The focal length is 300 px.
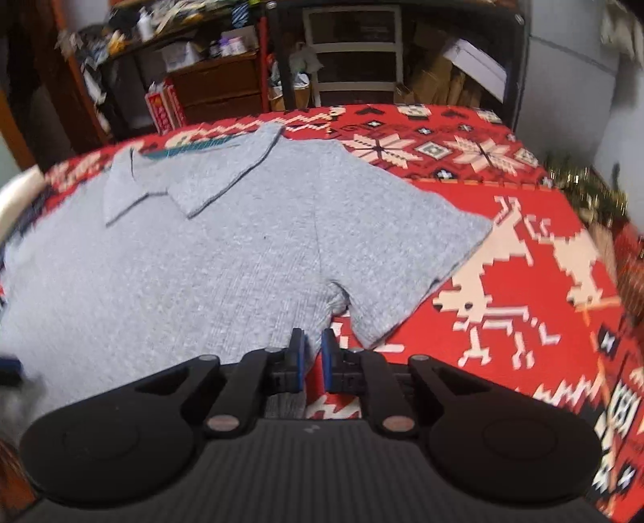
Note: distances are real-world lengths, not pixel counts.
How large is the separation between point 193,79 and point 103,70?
82.9 centimetres

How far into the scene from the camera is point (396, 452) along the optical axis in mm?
46

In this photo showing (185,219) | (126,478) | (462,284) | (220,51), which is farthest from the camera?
(220,51)

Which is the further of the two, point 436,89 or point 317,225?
point 436,89

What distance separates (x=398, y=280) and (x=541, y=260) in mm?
129

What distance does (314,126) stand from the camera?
38.0 centimetres

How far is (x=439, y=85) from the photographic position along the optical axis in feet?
3.207

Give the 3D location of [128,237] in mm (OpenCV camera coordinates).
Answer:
(-188, -27, 267)

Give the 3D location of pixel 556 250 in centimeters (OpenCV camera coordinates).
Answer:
(20.8, -1.2, 19.0)

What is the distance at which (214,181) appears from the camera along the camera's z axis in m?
0.295

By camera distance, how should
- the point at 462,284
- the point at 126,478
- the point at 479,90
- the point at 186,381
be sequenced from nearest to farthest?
the point at 126,478, the point at 186,381, the point at 462,284, the point at 479,90

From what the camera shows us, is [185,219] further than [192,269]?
Yes

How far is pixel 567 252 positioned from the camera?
186 mm

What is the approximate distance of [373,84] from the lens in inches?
50.48

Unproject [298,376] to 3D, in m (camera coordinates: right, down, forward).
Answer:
(-0.004, 0.039, 0.098)

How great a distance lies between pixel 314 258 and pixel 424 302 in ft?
0.269

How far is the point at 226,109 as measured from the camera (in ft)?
4.337

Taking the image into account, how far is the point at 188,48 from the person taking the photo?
1.096 meters

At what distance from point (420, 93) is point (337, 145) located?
1124mm

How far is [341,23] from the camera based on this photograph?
1.069 metres

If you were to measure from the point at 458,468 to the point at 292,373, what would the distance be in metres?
0.067

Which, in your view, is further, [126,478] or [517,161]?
[517,161]

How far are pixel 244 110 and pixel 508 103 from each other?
1.223 metres
